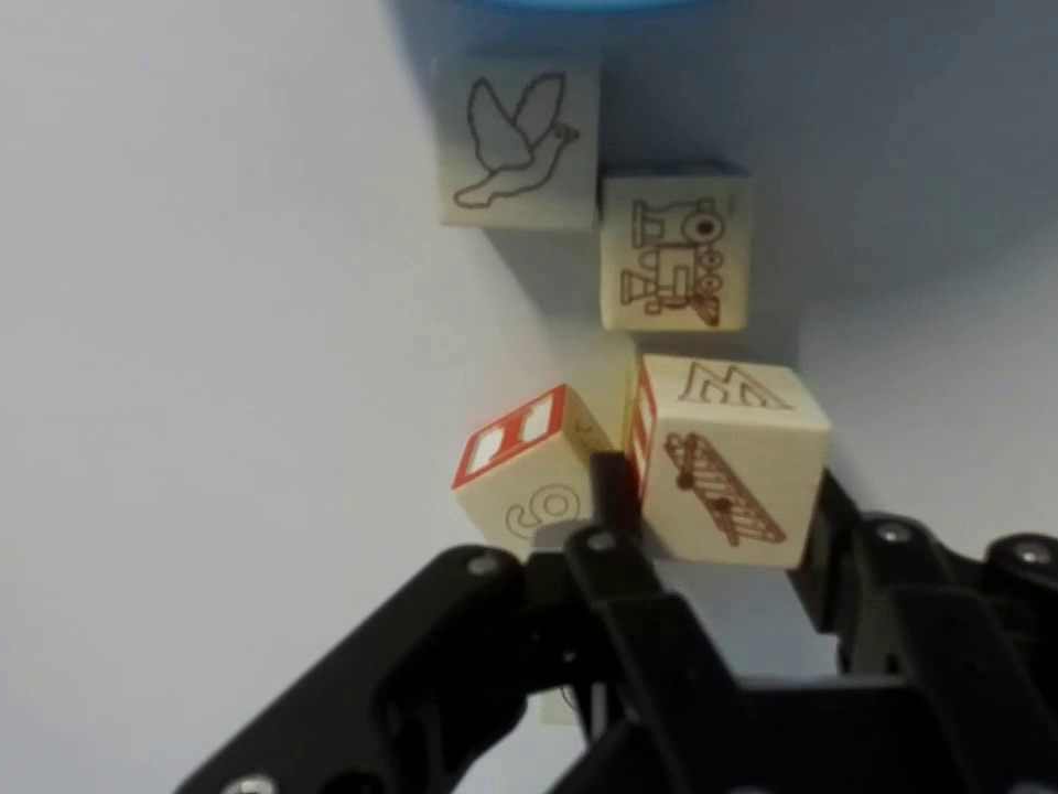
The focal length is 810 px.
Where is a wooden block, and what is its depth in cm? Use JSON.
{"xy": [673, 233], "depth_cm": 15.5}
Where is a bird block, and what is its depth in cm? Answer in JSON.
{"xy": [517, 106], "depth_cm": 14.6}
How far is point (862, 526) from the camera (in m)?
0.130
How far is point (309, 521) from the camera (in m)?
0.221
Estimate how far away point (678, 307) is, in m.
0.161
